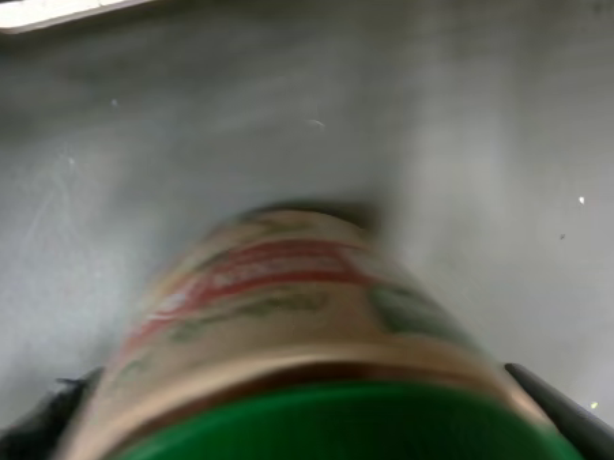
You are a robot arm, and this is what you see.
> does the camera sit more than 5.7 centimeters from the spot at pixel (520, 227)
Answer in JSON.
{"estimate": true}
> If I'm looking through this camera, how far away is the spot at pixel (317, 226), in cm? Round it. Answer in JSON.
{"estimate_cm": 11}
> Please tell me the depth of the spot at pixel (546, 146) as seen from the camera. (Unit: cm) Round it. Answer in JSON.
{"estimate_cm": 11}
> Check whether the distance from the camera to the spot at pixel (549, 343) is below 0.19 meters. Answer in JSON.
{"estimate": true}
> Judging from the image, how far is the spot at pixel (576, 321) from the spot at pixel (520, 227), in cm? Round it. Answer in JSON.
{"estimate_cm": 4}
